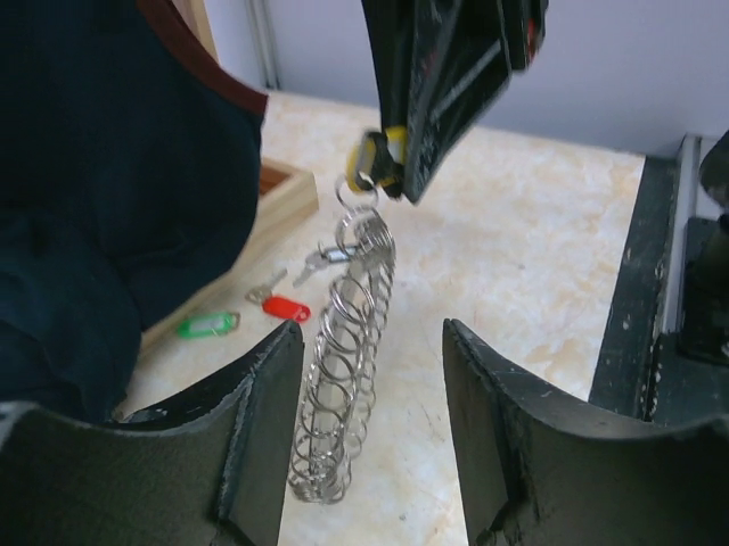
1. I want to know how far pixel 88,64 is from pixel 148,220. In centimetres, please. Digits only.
11.5
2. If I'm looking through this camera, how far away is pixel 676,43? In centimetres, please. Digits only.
55.7
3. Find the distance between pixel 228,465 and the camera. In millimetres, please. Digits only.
76
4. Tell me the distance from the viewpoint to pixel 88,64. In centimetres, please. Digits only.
27.5
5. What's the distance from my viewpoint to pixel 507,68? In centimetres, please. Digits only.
20.5
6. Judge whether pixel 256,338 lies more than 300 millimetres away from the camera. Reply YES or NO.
YES
